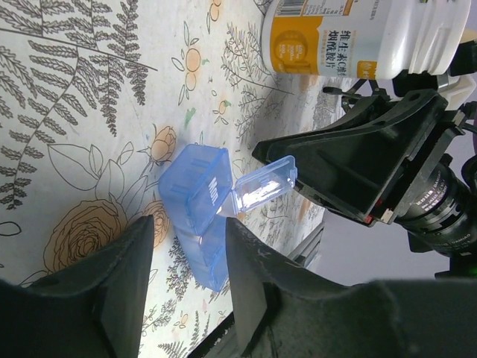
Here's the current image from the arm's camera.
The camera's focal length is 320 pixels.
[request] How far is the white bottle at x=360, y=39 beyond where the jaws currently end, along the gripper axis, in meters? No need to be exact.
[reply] Close to 0.10 m.
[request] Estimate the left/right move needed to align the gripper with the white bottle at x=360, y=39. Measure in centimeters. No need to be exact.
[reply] About 10 cm to the right, I think.
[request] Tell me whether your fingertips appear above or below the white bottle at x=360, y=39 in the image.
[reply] The fingertips appear below the white bottle at x=360, y=39 in the image.
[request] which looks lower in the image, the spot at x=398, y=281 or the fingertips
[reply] The spot at x=398, y=281 is lower in the image.
